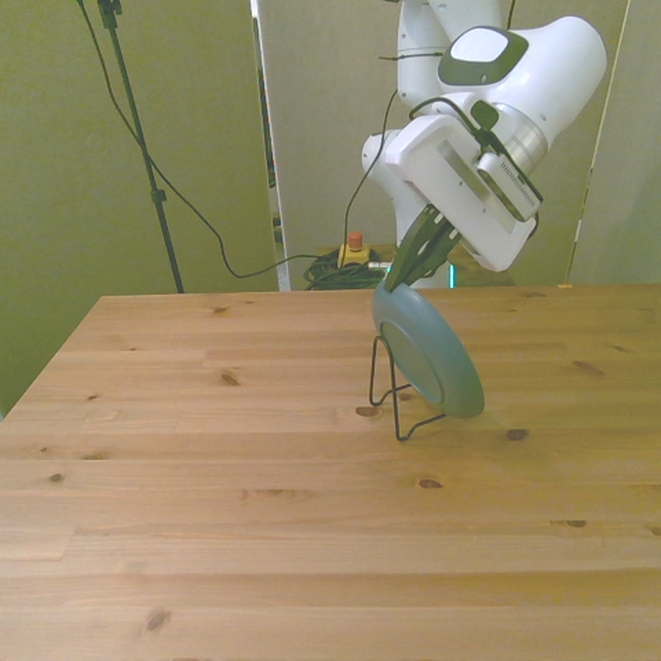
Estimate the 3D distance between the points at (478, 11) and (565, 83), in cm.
26.4
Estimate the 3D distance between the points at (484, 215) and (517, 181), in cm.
5.0
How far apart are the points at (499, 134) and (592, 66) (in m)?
0.124
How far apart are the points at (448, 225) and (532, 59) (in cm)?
19.0
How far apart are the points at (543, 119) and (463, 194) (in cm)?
10.9
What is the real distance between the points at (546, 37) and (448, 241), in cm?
23.6
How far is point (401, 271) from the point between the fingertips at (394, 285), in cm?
2.1
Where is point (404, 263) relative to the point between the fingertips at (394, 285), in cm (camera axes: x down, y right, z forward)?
-2.3, 0.9, -1.2
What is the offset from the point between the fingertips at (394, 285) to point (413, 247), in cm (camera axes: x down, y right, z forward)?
-4.0, 1.9, -1.5
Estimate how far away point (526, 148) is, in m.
0.555
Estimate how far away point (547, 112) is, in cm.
55.6
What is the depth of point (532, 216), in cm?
61.7
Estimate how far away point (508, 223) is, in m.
0.611
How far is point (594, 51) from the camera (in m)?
0.554
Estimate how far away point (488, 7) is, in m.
0.734
